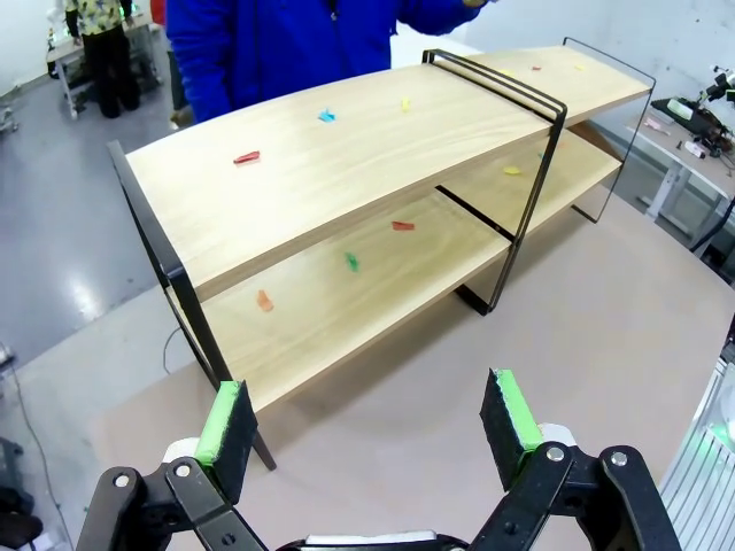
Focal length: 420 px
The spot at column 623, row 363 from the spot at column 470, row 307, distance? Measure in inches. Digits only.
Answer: 11.2
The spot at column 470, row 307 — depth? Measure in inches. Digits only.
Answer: 26.1
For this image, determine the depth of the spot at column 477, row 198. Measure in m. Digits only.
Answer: 0.594
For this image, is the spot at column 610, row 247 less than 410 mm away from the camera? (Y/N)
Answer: N
